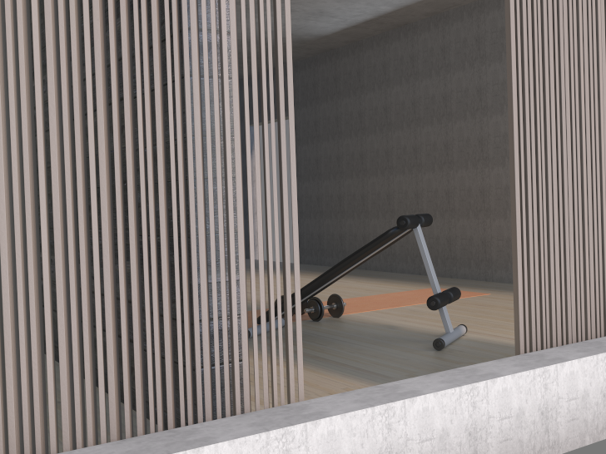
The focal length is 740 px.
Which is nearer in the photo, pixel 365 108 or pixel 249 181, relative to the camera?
pixel 249 181

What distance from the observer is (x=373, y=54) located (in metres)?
8.59

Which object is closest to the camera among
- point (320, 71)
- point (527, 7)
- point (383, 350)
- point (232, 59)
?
point (232, 59)

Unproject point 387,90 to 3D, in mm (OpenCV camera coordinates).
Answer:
(969, -1569, 8394)

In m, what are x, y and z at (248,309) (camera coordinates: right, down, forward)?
(-0.43, 0.66, 5.94)

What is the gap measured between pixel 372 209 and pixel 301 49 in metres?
2.24

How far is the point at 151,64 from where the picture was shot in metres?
2.77

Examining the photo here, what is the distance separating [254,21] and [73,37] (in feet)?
1.66

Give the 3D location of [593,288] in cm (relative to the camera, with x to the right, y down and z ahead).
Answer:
(116, 25, 289)

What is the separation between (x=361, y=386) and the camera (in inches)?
131

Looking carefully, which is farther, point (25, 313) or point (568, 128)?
point (568, 128)

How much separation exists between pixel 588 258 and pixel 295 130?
753 cm

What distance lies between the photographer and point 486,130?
7108 millimetres

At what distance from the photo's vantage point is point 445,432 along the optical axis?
220cm

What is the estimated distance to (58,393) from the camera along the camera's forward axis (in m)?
3.47

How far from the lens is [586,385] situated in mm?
2547

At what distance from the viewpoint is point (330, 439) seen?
78.0 inches

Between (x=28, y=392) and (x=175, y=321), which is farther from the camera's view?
(x=175, y=321)

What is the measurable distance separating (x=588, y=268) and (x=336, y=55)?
681 cm

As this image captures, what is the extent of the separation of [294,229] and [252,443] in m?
0.62

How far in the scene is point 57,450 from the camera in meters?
1.85

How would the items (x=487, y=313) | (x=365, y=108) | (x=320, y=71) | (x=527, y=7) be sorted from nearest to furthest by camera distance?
(x=527, y=7) → (x=487, y=313) → (x=365, y=108) → (x=320, y=71)

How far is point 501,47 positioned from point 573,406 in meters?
5.05
